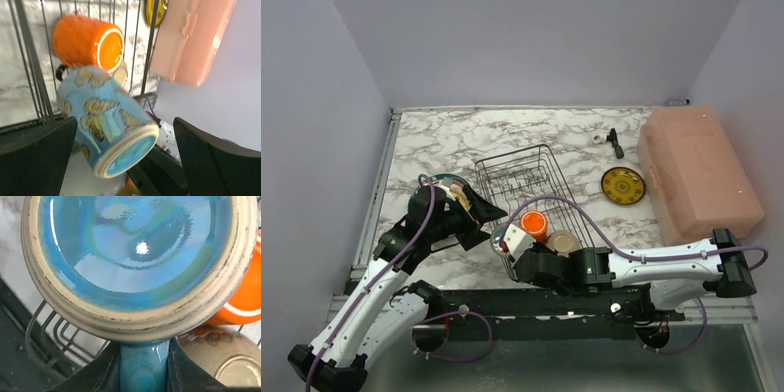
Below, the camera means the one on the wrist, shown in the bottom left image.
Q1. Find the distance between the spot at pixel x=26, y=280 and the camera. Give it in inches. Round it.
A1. 12 in

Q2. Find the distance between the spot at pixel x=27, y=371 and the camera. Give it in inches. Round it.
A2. 11 in

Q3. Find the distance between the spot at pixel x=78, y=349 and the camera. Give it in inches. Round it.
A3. 12 in

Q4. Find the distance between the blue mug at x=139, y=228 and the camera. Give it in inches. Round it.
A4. 4 in

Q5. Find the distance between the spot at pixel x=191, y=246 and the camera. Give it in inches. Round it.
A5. 4 in

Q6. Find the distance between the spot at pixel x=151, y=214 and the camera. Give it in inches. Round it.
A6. 4 in

